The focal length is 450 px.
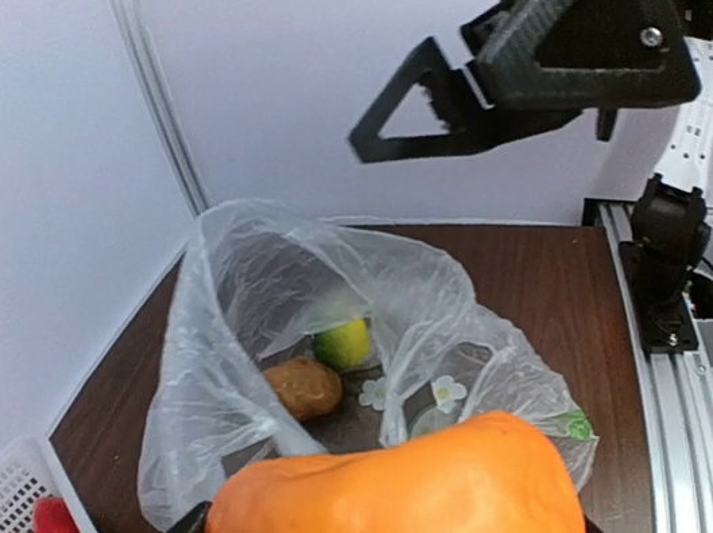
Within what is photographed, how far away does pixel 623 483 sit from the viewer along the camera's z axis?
1.027ft

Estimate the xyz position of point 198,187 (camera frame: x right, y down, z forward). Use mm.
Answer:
(-307, -155, 843)

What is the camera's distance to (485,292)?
1.788 feet

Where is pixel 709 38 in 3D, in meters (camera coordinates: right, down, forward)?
(0.212, -0.146, 0.196)

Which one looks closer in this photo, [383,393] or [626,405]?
[626,405]

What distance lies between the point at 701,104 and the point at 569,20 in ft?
1.29

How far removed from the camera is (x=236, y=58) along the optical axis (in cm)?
66.6

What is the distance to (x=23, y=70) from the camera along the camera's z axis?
1.582ft

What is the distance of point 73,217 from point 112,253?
9.8 centimetres

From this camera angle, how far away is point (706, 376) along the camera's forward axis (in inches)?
14.40

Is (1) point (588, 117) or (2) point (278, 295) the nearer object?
(2) point (278, 295)

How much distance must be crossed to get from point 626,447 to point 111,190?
0.78m

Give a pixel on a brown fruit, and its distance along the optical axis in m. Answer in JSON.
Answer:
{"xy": [303, 386], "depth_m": 0.420}

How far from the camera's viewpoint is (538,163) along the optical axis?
2.102 ft

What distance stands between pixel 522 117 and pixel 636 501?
325mm

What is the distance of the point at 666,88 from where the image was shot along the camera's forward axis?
113 mm

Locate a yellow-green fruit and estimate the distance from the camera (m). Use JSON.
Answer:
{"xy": [344, 345], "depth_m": 0.452}

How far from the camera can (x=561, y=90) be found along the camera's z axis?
111 millimetres
